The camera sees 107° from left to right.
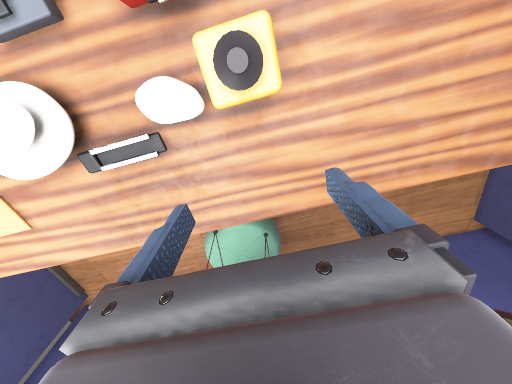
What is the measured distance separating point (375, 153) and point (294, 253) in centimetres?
43.3

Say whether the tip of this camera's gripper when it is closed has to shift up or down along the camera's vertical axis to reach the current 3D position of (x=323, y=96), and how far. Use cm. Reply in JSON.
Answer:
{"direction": "up", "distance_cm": 18.3}

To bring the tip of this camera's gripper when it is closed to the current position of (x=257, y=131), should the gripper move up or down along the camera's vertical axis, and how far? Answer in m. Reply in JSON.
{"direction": "up", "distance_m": 0.126}

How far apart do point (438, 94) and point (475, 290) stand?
4.804 feet

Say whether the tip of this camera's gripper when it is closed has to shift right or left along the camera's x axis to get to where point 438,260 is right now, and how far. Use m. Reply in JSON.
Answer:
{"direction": "right", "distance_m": 0.047}

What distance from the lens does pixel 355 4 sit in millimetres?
295

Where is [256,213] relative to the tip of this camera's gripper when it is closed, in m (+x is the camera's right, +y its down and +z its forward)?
(0.001, 0.049, 0.320)

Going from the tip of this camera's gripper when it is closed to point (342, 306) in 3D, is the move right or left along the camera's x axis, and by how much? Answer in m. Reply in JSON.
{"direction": "right", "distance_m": 0.021}

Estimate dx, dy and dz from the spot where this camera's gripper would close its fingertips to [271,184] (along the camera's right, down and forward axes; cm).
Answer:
(3.6, -2.2, 28.4)

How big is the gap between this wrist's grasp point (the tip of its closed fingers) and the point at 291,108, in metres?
0.275

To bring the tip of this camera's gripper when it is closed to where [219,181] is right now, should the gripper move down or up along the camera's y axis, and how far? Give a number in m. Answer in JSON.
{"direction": "up", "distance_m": 0.028}

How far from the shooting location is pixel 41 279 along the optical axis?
1470 millimetres

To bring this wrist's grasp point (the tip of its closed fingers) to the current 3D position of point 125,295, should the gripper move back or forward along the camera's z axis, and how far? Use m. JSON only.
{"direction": "back", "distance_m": 0.086}

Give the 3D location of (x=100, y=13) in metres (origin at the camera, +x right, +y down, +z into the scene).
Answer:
(-0.242, -0.278, 0.296)

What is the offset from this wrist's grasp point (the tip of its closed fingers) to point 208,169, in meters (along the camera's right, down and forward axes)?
(-0.105, -0.054, 0.265)

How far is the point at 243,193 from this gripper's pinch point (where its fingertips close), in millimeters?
295

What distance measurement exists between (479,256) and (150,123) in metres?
2.046

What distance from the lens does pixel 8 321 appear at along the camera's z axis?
1259mm

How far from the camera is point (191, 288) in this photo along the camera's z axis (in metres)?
0.062

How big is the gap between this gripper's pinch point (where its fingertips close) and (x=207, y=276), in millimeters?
93
